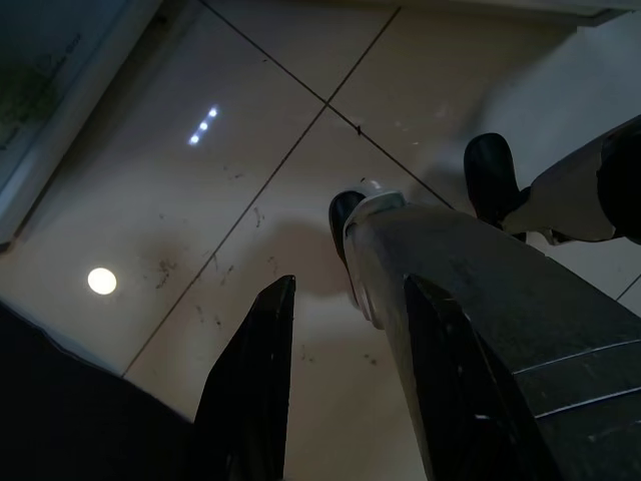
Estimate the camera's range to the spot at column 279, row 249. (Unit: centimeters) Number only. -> 63.2
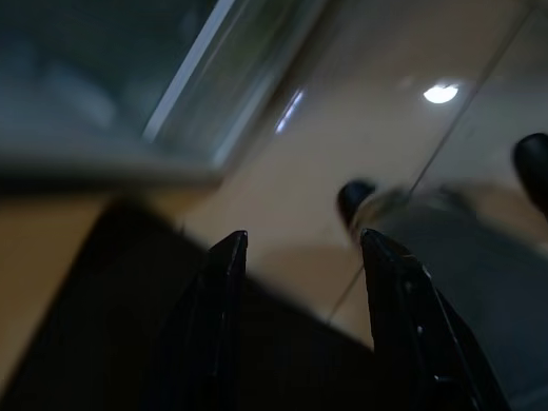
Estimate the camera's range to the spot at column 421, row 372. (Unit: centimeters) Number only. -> 7.5
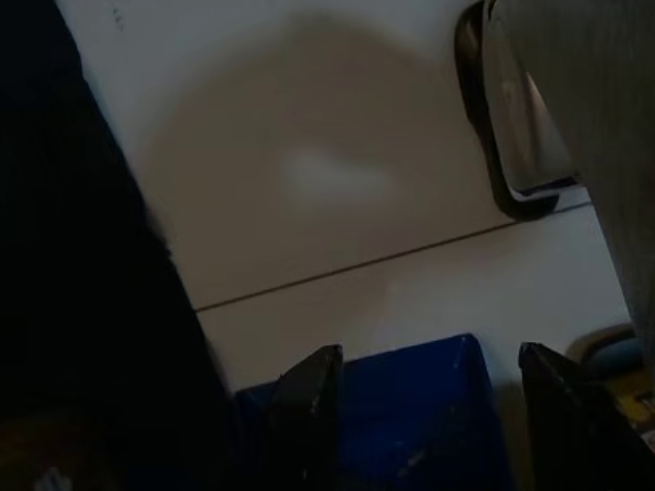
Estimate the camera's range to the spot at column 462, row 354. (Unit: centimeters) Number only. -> 53.3
